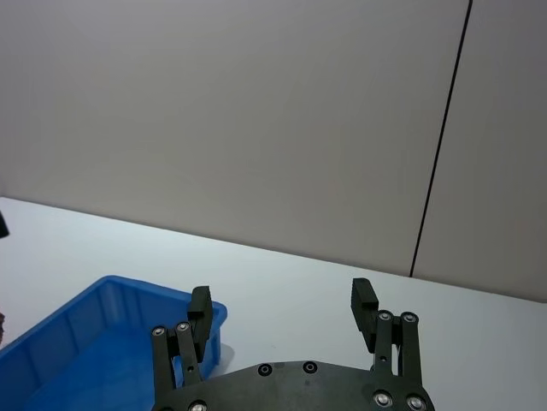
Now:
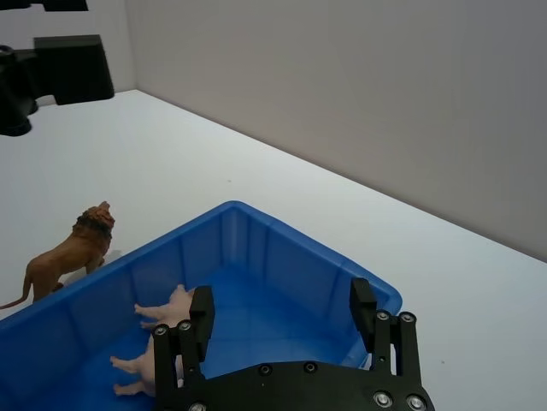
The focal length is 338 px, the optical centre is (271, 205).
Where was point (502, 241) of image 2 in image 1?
[317, 257]
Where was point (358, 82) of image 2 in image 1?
[195, 167]
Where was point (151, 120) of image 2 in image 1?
[23, 223]
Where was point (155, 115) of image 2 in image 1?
[27, 218]
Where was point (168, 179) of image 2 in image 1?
[49, 273]
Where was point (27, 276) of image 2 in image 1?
out of view
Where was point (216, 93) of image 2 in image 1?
[85, 190]
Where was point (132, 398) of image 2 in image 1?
out of view
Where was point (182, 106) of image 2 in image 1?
[53, 205]
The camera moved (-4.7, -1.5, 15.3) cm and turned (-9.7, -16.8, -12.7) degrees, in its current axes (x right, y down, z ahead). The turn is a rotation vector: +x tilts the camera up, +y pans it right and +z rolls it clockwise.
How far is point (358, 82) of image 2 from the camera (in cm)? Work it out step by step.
Match in image 1: (195, 167)
Lens distortion: small
With the camera's turn undone = (195, 167) rotated by (9.7, 16.8, 12.7) degrees = (311, 103)
Shift in x = 311 - 358 = -47 px
Pixels from centre = 311 - 271 = 40 px
Depth = (focal length · move right - pixels from centre · move ahead) / shift = (338 · (-4.7) - 40 · 15.3) / (-47) = (-1588.6 - 612) / (-47) = -2200.6 / (-47) = 46.8 cm
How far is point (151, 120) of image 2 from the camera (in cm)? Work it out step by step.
Match in image 1: (23, 223)
Lens distortion: small
With the camera's turn undone = (23, 223) rotated by (9.7, 16.8, 12.7) degrees = (156, 129)
Shift in y = 129 - 120 = 9 px, too small to triangulate
Estimated depth ≈ 64.8 cm
